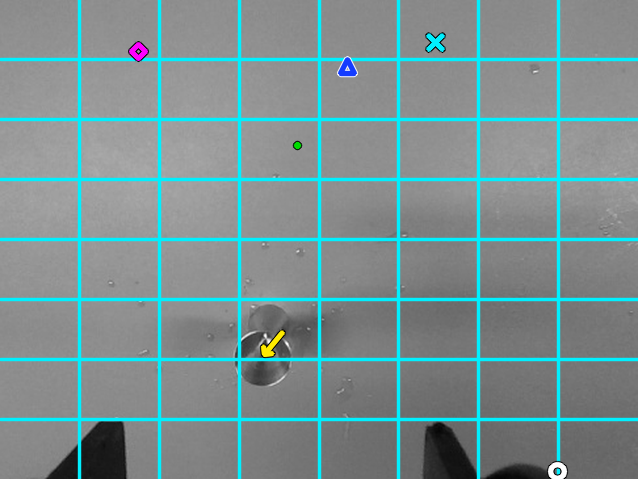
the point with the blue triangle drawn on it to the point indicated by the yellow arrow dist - 0.294 m
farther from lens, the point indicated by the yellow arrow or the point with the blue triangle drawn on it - the point with the blue triangle drawn on it
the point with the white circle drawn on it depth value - 0.566 m
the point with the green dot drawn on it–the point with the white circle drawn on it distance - 0.463 m
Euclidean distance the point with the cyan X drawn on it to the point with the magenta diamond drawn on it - 0.295 m
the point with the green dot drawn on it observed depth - 0.519 m
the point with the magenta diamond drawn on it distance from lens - 0.503 m
